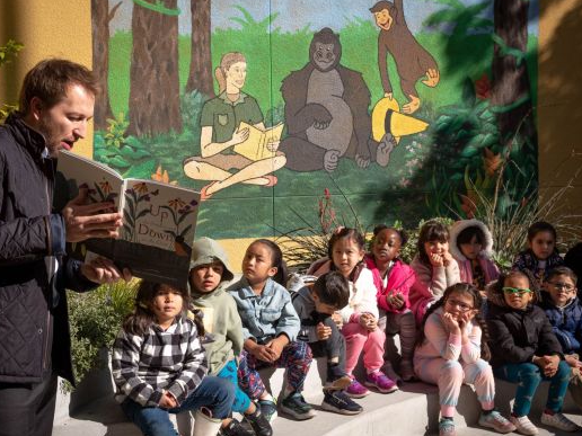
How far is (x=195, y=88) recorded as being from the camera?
7668 mm

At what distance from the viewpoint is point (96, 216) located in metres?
2.33

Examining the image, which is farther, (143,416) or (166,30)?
(166,30)

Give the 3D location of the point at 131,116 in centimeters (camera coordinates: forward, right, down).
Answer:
(744, -132, -84)

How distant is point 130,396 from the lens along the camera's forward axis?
4.10 meters

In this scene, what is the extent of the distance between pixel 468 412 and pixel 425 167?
3494mm

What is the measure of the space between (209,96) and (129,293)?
286cm

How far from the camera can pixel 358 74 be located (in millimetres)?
8332

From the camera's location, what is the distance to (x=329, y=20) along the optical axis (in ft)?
27.0

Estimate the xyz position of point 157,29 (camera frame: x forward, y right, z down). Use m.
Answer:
(7.53, -1.12, -1.57)

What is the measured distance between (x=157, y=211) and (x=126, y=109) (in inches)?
198

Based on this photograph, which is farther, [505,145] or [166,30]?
[505,145]

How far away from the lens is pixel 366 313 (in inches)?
220

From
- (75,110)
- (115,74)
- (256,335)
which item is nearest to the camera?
(75,110)

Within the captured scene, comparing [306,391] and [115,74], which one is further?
[115,74]

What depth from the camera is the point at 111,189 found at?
94.7 inches

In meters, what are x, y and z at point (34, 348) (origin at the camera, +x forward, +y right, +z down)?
(2.35, -0.67, 0.34)

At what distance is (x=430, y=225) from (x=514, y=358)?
108 cm

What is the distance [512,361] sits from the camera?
571 centimetres

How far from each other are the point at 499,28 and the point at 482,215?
73.7 inches

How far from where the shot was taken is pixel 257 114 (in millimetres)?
7928

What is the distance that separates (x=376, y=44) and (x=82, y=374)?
196 inches

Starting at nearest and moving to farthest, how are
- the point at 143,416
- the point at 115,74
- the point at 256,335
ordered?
the point at 143,416, the point at 256,335, the point at 115,74
